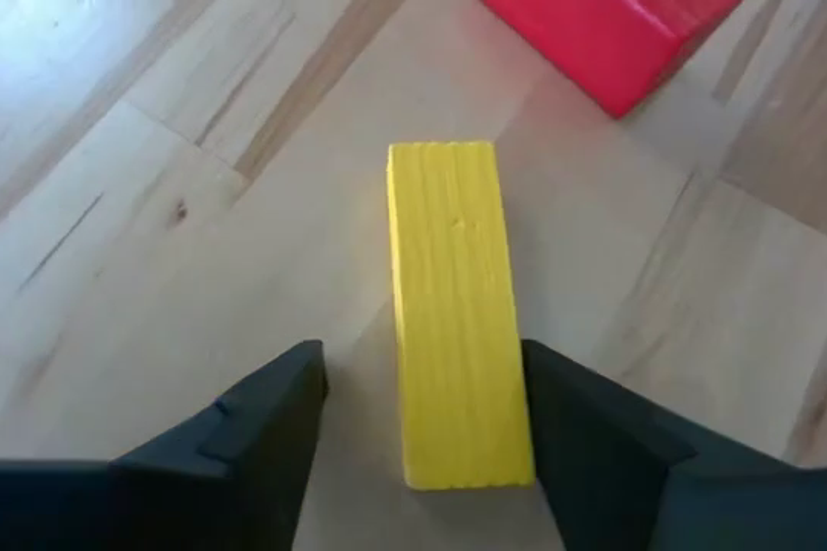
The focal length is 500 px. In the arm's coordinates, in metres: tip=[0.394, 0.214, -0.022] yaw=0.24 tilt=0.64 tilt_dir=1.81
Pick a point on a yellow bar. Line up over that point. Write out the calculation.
Yellow bar: pixel (457, 308)
Spot straight below the gripper: (425, 366)
Error right in the image: about 0.004 m
Error up in the image: about 0.008 m
Image right, in the arm's axes = (cos(yaw), sin(yaw)) = (cos(0.24), sin(0.24)) = (0.971, 0.238)
Image up, in the arm's axes = (-sin(yaw), cos(yaw)) = (-0.238, 0.971)
Move = error right * image right + error up * image up = 0.004 * (0.971, 0.238) + 0.008 * (-0.238, 0.971) = (0.002, 0.009) m
New position = tip + move = (0.394, 0.214) + (0.002, 0.009) = (0.396, 0.223) m
Distance to move = sqrt(0.002^2 + 0.009^2) = 0.009 m
Lined up before moving (within 0.02 m)? 0.009 < 0.02, so yes
